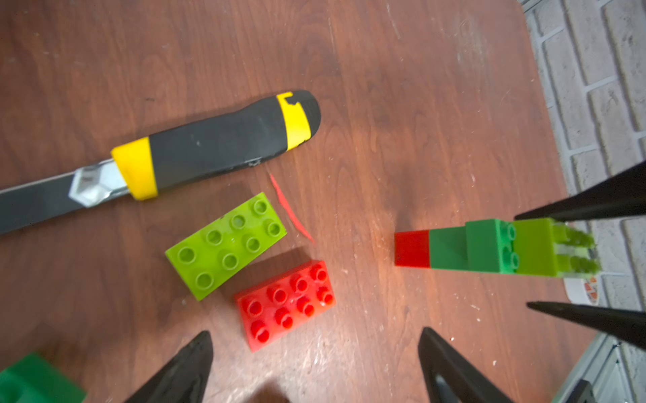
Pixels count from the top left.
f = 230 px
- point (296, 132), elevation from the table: 1.6 cm.
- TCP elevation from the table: 7.5 cm.
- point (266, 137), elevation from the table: 1.7 cm.
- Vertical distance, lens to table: 16.5 cm.
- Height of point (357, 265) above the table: 0.0 cm.
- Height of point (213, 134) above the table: 1.6 cm.
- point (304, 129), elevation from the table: 1.6 cm.
